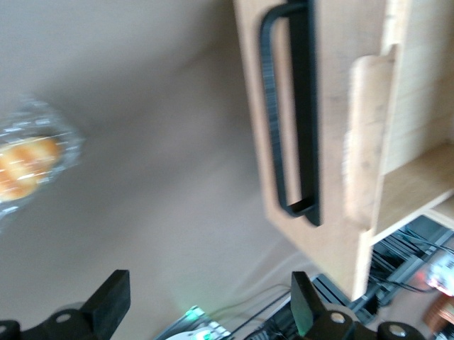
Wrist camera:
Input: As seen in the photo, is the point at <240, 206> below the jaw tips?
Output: no
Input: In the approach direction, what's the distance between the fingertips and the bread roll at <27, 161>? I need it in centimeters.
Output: roughly 20 cm
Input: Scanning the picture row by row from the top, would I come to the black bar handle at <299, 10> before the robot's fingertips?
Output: yes
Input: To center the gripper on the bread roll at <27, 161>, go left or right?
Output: left
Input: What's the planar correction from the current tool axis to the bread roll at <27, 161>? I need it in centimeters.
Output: left 25 cm / up 4 cm
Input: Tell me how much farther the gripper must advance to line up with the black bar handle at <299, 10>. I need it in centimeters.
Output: roughly 6 cm
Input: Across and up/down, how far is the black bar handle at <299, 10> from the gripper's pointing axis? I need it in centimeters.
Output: right 6 cm / up 16 cm
